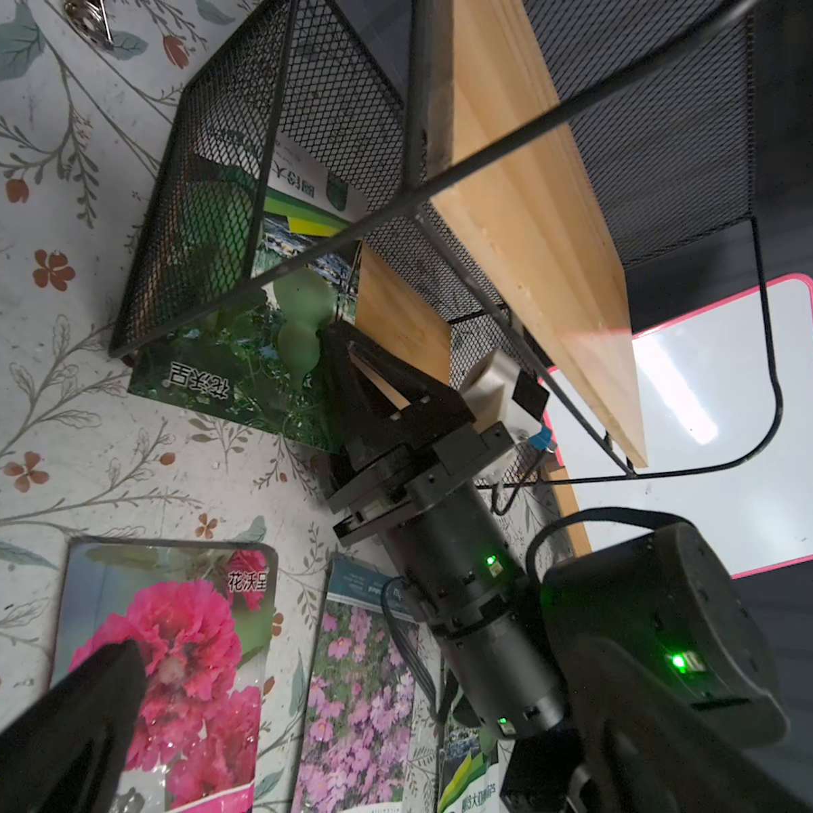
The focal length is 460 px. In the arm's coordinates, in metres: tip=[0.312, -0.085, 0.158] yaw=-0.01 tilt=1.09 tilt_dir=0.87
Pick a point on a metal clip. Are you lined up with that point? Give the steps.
Metal clip: at (95, 29)
Where the gripper would land, going straight down: (72, 609)
Gap right in the image ~ -0.032 m (measured parallel to the ground, though from here the point appears right of the landing spot)
Gap up in the image ~ 0.250 m
Image right, in the arm's axes = (cos(yaw), sin(yaw)) = (cos(-0.01), sin(-0.01)) = (1.000, -0.010)
Image up, in the arm's axes = (-sin(yaw), cos(yaw)) = (0.010, 1.000)
Move = gap right * image right + gap up * image up = -0.032 * (1.000, -0.010) + 0.250 * (0.010, 1.000) = (-0.030, 0.250) m
New position = tip + move = (0.312, -0.085) + (-0.030, 0.250) = (0.282, 0.165) m
Length of the move = sqrt((-0.030)**2 + 0.250**2) = 0.252 m
Lined up (within 0.02 m)? 0.252 >= 0.02, so no
